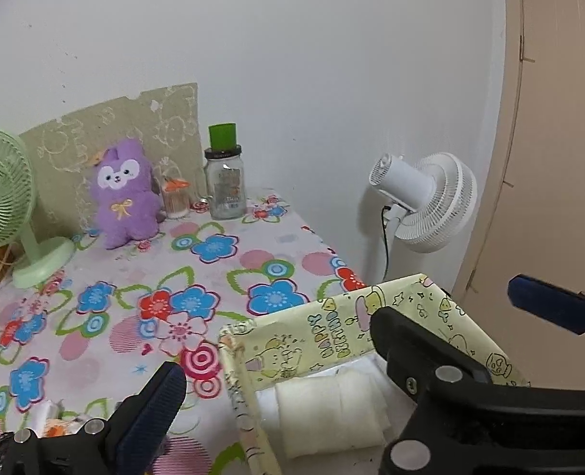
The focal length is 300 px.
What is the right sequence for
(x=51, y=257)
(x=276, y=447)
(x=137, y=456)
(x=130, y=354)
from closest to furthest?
(x=137, y=456) → (x=276, y=447) → (x=130, y=354) → (x=51, y=257)

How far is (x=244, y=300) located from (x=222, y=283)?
2.00 inches

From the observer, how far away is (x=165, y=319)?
0.340 metres

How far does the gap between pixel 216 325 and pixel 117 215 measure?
31.7 centimetres

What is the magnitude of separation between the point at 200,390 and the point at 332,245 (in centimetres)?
69.3

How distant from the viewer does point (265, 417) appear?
0.727 ft

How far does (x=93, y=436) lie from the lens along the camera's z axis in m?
0.055

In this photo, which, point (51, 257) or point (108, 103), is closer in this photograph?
point (51, 257)

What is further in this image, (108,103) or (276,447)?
(108,103)

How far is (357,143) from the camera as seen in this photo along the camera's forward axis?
30.23 inches

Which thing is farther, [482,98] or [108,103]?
[482,98]

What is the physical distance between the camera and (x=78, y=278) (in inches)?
16.42

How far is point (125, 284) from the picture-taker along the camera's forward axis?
0.403 meters

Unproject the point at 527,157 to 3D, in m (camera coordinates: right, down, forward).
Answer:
(0.819, -0.324, 0.777)

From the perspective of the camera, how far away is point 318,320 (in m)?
0.226

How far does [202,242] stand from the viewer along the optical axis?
19.81 inches

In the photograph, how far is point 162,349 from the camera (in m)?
0.297

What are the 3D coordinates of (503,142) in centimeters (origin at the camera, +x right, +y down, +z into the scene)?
(77.6, -39.4, 86.5)

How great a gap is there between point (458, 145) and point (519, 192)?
0.293m

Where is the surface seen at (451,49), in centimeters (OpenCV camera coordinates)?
(48.8, -62.6, 70.2)

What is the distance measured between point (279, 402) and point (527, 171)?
109.4 cm

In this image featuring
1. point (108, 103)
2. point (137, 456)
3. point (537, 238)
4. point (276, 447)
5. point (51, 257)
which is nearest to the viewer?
point (137, 456)

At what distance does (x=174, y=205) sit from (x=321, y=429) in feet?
1.697
